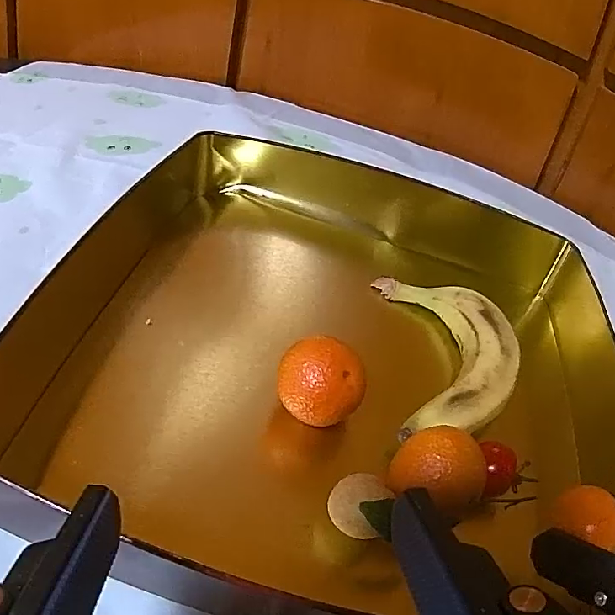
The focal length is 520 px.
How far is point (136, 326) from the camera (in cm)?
26.3
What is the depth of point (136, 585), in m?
0.168
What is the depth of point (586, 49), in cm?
36.7
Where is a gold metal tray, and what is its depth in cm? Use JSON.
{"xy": [134, 372], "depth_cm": 24.3}
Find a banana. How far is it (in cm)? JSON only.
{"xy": [479, 391], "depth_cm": 22.8}
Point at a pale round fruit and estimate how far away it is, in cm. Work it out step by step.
Position in the image: (353, 490)
Edge pixels: (345, 533), (369, 474)
Size in pixels = √((369 - 345)² + (533 - 474)²) = 64 px
Real size ≈ 2.5 cm
Distance = focal length · real size / size in pixels = 520 · 2.5 / 64 = 20.3 cm
